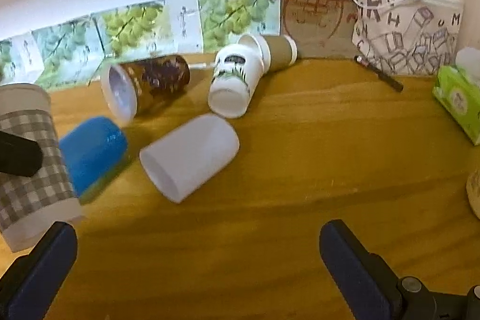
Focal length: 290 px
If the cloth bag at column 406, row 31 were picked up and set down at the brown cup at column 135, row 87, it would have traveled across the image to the left.
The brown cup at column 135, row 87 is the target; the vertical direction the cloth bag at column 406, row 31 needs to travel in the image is down.
